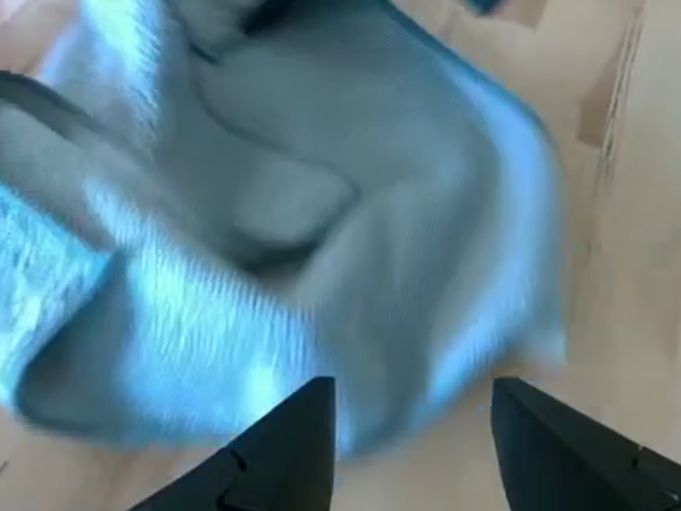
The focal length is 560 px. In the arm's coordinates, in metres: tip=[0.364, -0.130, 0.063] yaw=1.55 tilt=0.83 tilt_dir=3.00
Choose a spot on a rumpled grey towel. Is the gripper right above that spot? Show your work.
Rumpled grey towel: pixel (250, 219)
Spot straight below the gripper: (375, 476)
Error right in the image: about -0.047 m
Error up in the image: about 0.087 m
Image right, in the arm's axes = (cos(yaw), sin(yaw)) = (cos(1.55), sin(1.55)) = (0.021, 1.000)
Image up, in the arm's axes = (-sin(yaw), cos(yaw)) = (-1.000, 0.021)
Move = error right * image right + error up * image up = -0.047 * (0.021, 1.000) + 0.087 * (-1.000, 0.021) = (-0.088, -0.045) m
New position = tip + move = (0.364, -0.130) + (-0.088, -0.045) = (0.276, -0.175) m
Length of the move = sqrt((-0.088)^2 + (-0.045)^2) = 0.099 m
Lined up (within 0.02 m)? 0.099 >= 0.02, so no
